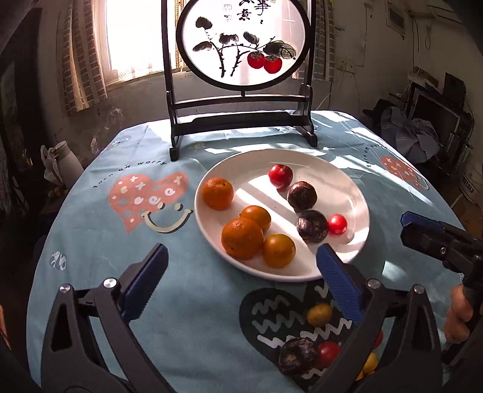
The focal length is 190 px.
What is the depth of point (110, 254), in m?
0.201
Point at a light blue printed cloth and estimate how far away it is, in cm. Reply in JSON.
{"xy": [196, 330], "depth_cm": 14.9}
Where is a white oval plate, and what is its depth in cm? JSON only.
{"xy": [339, 195], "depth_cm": 28.4}
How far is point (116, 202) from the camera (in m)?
0.270
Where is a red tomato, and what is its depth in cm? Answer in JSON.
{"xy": [337, 223], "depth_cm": 21.9}
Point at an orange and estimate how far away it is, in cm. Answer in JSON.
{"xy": [242, 236], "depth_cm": 18.7}
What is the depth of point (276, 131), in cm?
49.8
